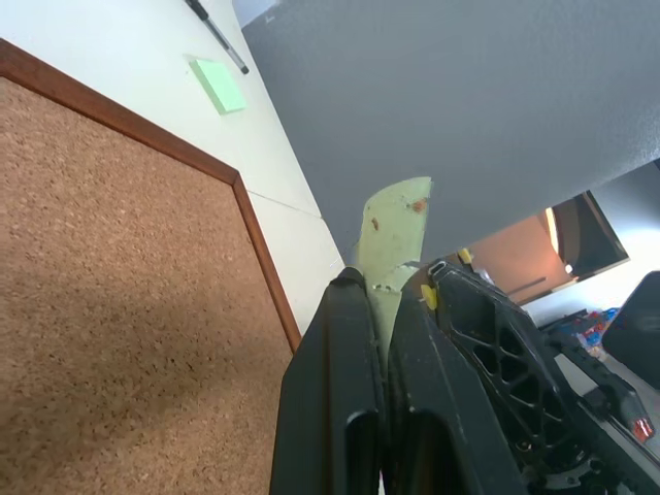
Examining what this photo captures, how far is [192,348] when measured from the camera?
175 millimetres

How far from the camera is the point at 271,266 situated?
287mm

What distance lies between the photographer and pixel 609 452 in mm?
110

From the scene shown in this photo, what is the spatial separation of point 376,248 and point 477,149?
0.717 m

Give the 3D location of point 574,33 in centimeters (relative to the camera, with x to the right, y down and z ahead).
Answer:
(38.4, -34.3, 62.8)

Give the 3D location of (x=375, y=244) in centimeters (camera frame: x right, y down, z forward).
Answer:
(0.9, -0.1, 8.2)

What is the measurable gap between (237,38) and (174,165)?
0.461 meters

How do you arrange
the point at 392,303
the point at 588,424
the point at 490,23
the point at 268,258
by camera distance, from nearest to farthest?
the point at 392,303, the point at 588,424, the point at 268,258, the point at 490,23

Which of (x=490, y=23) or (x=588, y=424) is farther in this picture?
(x=490, y=23)

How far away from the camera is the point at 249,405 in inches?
7.62

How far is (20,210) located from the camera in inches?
5.05

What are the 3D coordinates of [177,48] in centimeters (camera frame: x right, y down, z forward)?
(-13.2, -17.6, 35.0)

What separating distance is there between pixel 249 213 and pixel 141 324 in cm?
14.9

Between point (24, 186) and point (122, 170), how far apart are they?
0.053m

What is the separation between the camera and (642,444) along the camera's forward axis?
11.1 centimetres

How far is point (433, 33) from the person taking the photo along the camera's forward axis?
0.661m

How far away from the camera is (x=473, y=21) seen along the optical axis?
0.641 m

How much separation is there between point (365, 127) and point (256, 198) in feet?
1.394

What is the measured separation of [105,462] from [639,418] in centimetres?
15.6

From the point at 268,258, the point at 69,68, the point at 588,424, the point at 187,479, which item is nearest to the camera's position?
the point at 588,424

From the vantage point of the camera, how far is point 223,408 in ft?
0.576

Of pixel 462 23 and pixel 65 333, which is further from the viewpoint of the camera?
pixel 462 23

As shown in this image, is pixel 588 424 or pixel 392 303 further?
pixel 588 424
